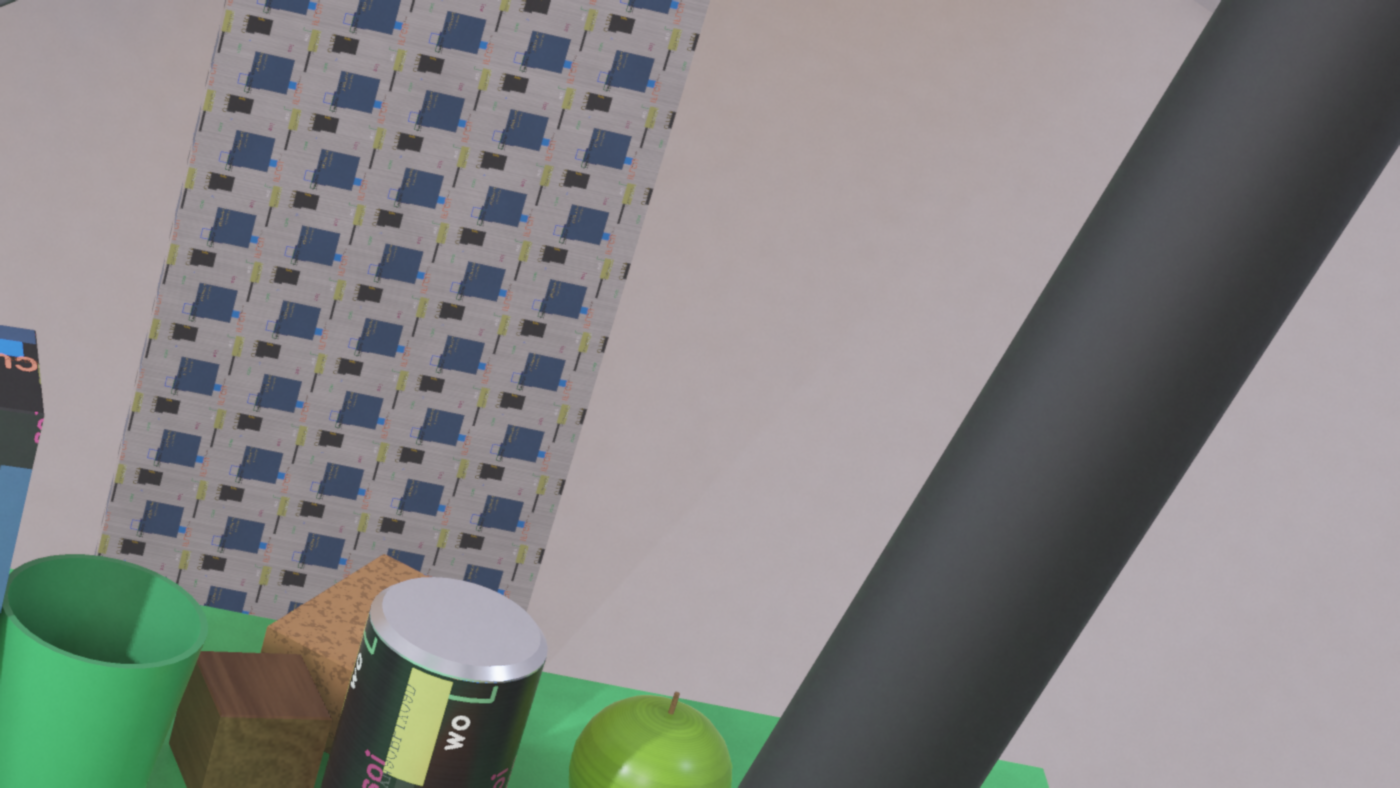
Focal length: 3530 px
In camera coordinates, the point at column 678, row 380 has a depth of 386 centimetres.
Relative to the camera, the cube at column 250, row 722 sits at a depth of 144 centimetres.
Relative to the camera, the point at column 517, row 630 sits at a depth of 143 centimetres.
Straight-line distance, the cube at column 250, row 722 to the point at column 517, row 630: 12 centimetres.
